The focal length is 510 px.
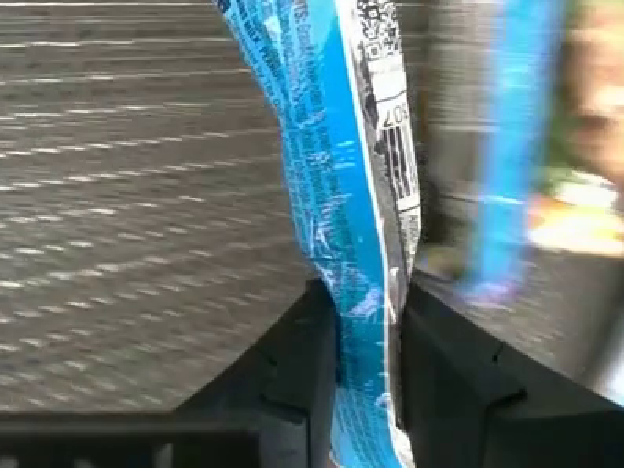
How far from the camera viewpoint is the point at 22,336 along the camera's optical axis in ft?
0.380

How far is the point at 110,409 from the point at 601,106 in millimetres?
147

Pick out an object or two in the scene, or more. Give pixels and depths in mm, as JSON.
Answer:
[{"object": "shiny blue-wrapped granola bar", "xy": [343, 145], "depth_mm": 78}]

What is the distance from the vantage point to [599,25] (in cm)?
12.8

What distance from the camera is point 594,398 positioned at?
6.2 cm

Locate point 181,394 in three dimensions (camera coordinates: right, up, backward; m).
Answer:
(-0.033, -0.041, -0.134)

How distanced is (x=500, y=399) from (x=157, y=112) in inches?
3.57

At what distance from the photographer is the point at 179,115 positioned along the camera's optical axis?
11.6 cm

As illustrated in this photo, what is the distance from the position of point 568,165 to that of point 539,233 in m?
0.021

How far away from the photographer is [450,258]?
135mm

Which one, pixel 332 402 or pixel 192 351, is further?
pixel 192 351

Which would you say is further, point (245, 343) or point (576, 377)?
point (576, 377)

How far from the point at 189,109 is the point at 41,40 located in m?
0.032

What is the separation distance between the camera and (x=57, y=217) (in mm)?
112

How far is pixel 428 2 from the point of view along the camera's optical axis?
0.418ft

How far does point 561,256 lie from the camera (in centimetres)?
17.0

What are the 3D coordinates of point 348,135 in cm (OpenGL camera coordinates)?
(0.6, 1.5, -7.8)

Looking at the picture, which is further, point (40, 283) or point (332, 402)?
point (40, 283)
